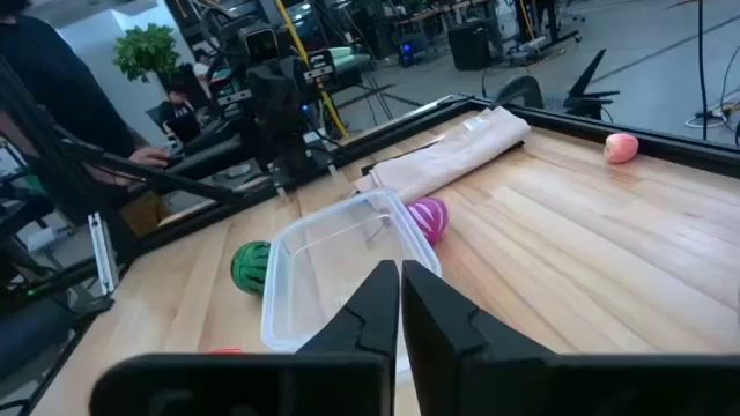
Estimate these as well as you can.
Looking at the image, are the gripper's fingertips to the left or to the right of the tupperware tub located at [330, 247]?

Right.

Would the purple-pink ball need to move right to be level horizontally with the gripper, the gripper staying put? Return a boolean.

False

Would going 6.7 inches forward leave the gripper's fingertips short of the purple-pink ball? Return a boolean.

True

